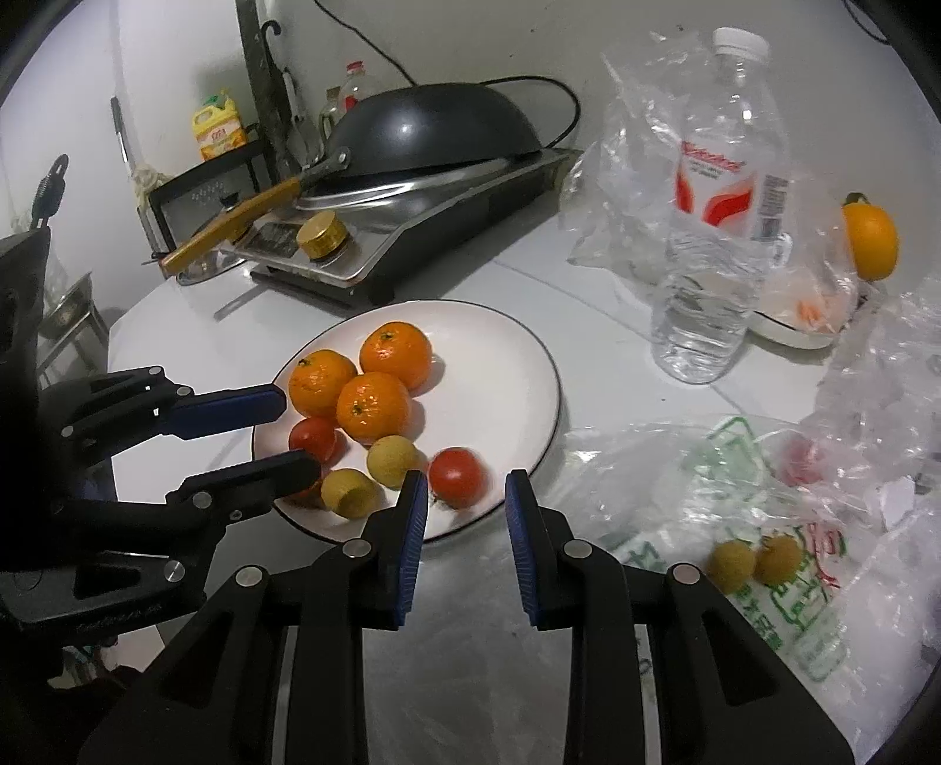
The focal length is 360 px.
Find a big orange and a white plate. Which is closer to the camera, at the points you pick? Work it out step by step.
Big orange: at (374, 405), depth ≈ 17.5 cm
White plate: at (488, 396), depth ≈ 21.3 cm
Comparison: 17.5 < 21.3
Closer: big orange
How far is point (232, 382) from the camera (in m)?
0.272
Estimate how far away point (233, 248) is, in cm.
35.4
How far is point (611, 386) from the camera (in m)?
0.219
